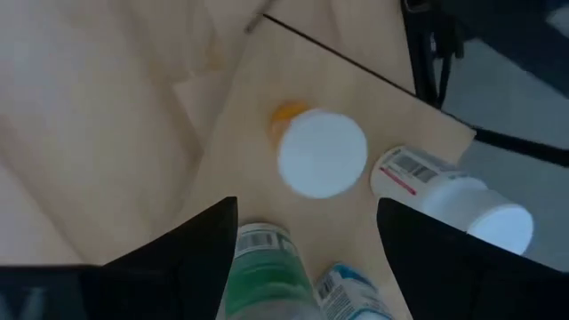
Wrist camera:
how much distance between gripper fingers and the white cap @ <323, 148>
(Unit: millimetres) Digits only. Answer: 41
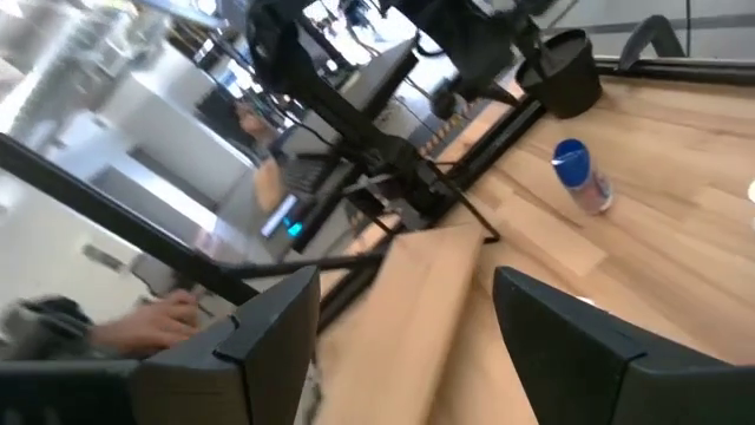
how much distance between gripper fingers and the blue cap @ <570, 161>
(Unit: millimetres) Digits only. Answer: 411
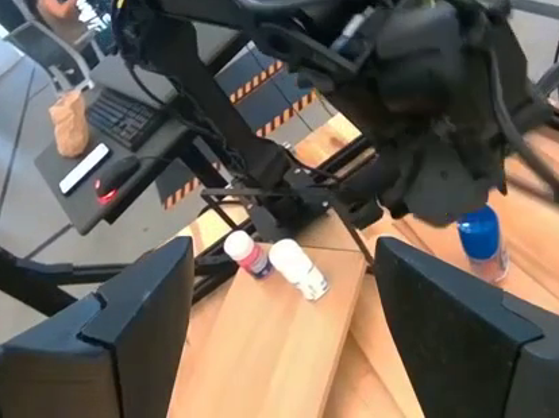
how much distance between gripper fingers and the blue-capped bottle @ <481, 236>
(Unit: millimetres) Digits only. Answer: 429
